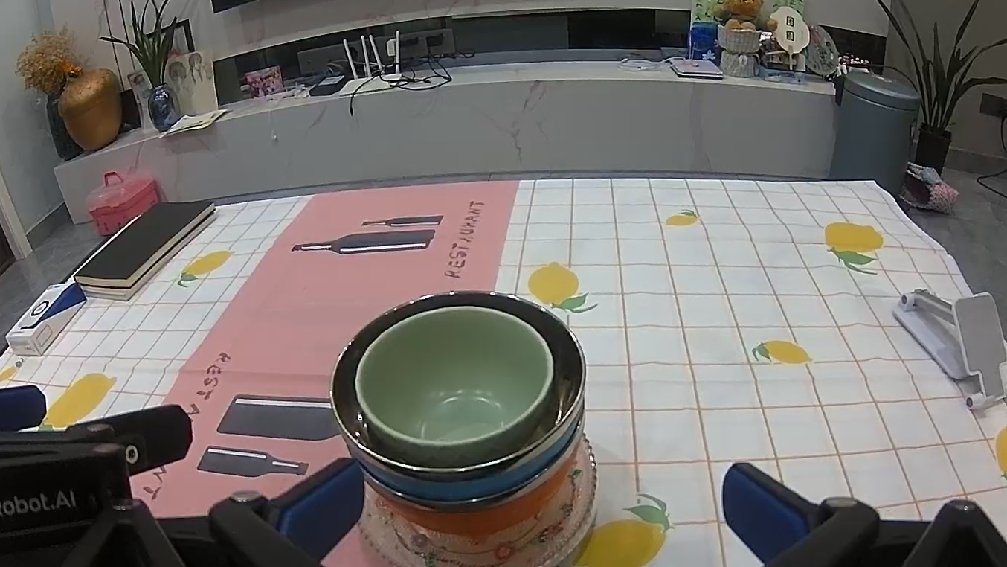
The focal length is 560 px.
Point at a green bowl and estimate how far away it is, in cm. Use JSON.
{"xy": [451, 388], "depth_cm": 30.2}
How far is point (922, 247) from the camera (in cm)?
55.8
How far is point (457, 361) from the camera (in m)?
0.304
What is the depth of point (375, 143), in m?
1.663
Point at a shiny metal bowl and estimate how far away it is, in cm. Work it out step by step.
Pixel: (563, 411)
Opposite edges: (331, 380), (584, 392)
Size in pixels = √((584 - 331)² + (392 - 380)²) = 253 px
Physical size ≈ 12.6 cm
Depth = focal length × physical size / size in pixels = 560 × 12.6 / 253 = 27.9 cm
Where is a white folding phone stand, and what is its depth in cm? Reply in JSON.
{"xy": [960, 333], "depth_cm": 37.3}
